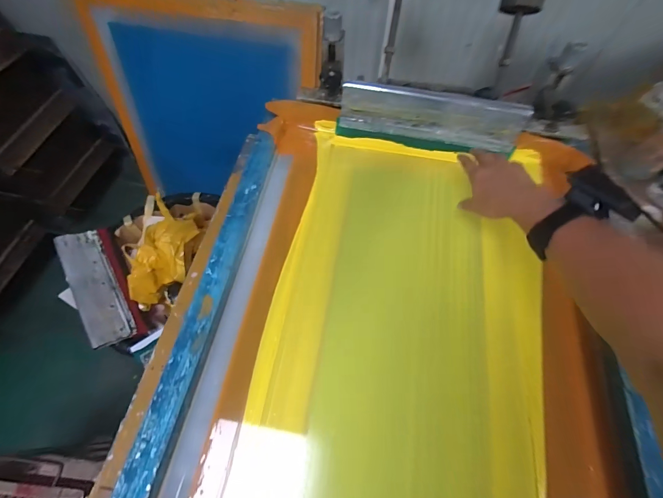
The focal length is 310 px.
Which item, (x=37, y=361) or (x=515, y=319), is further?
(x=37, y=361)

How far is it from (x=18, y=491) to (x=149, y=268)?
1.463 ft

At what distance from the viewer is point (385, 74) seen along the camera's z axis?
2.229 feet

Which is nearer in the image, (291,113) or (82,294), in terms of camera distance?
(291,113)

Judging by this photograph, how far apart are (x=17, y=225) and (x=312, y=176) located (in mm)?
1457

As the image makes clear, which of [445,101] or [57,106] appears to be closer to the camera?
[445,101]

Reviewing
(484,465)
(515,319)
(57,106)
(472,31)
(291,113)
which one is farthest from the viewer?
(57,106)

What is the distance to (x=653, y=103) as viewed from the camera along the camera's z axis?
64.5 centimetres

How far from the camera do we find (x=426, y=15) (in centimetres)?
88.3

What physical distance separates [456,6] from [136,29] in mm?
1064

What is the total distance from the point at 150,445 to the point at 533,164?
846 millimetres

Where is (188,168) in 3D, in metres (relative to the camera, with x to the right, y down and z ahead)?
(-0.670, -0.378, 1.453)

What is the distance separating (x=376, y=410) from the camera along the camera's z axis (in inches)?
18.03

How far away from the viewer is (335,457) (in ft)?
1.426

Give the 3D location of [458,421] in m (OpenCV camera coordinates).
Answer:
(0.183, 0.248, 0.443)

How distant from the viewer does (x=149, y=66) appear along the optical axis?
3.880 ft

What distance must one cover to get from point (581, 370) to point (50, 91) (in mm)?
1981

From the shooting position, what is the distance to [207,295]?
0.496 meters

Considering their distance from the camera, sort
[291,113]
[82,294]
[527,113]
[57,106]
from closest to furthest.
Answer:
[527,113], [291,113], [82,294], [57,106]

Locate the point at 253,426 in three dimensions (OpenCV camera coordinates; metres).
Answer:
(-0.110, 0.252, 0.443)

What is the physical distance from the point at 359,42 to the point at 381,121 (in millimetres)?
587

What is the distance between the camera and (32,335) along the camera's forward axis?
1.384 m

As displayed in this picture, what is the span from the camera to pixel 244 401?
45.3cm
